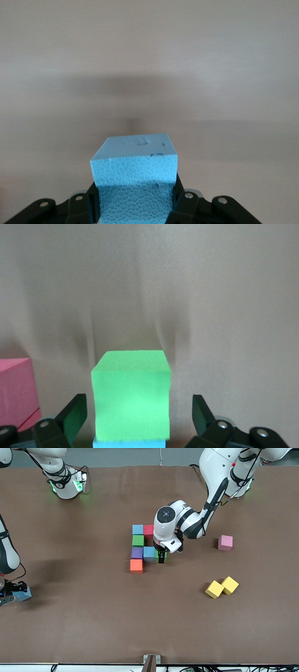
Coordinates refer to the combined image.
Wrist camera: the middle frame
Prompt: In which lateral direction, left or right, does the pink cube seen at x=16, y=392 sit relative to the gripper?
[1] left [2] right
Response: 1

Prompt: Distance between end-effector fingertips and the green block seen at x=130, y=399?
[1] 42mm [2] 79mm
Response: 1

